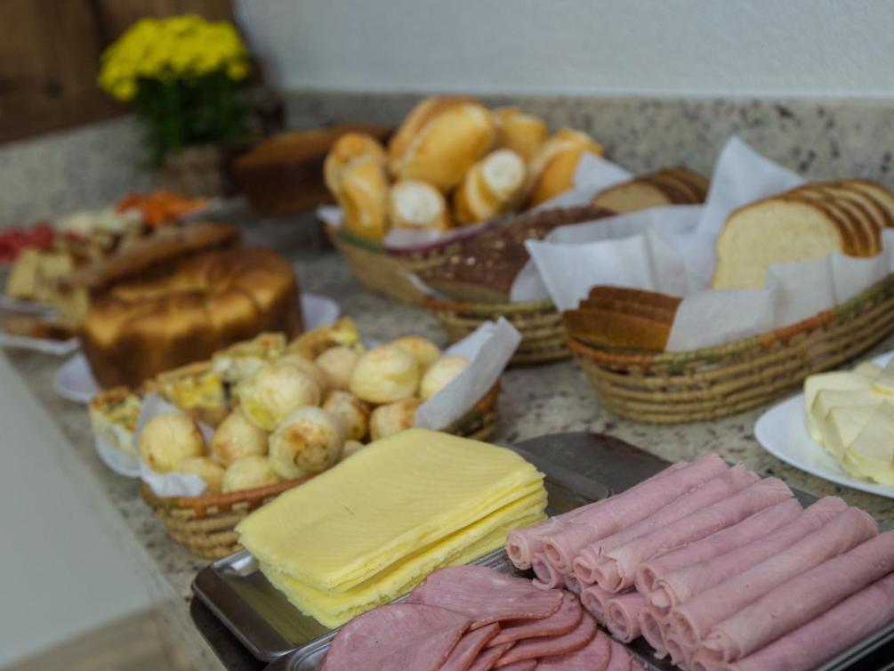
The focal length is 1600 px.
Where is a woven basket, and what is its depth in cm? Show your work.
Location: (232, 507)
Endpoints: (167, 531), (495, 412)
Apparent size = √((495 − 167)² + (531 − 412)²) = 349 px
Real size ≈ 22.7 cm
Depth = focal length × real size ÷ apparent size = 1600 × 22.7 ÷ 349 = 104.1 cm
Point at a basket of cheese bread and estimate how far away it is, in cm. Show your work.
Location: (281, 421)
Endpoints: (121, 455), (507, 356)
Apparent size = √((507 − 121)² + (455 − 356)²) = 398 px
Real size ≈ 27.5 cm
Depth = focal length × real size ÷ apparent size = 1600 × 27.5 ÷ 398 = 110.6 cm
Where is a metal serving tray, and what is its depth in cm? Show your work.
Location: (293, 627)
Endpoints: (219, 617), (591, 480)
Apparent size = √((591 − 219)² + (617 − 480)²) = 396 px
Real size ≈ 23.3 cm
Depth = focal length × real size ÷ apparent size = 1600 × 23.3 ÷ 396 = 94.1 cm
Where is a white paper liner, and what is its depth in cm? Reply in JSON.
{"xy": [694, 256], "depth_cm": 124.7}
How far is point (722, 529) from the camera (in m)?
0.836
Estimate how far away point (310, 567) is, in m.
0.880
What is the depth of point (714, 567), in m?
0.796
